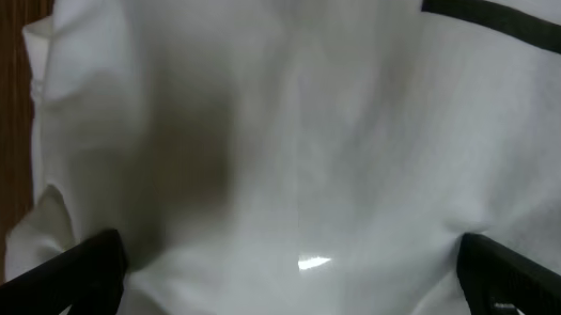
**How far is the white cloth garment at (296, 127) beyond where the jaws currently end, along the gripper axis?**
About 1.0 cm.

**Give the two-axis move, ignoring depth, that centers the gripper on the white cloth garment.**
The offset is 0.1 cm left and 3.2 cm up.

